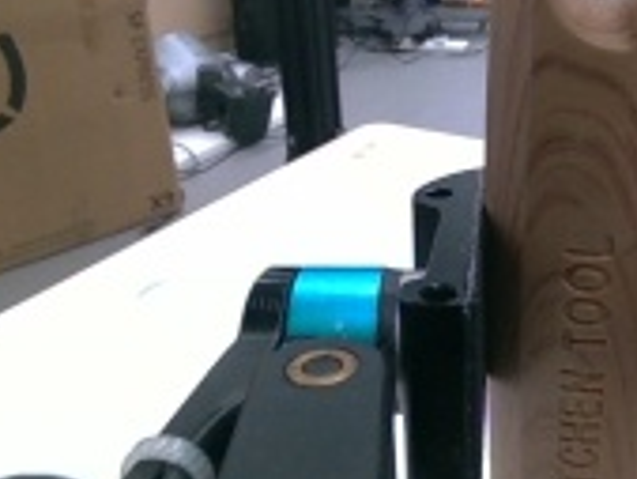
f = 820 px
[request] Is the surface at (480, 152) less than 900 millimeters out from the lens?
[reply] yes
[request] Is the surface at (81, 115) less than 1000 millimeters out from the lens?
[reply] no
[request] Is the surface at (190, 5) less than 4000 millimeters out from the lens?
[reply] yes
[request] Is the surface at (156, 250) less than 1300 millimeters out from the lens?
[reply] yes
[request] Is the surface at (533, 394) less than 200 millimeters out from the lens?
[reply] yes
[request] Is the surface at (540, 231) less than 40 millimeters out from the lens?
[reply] no
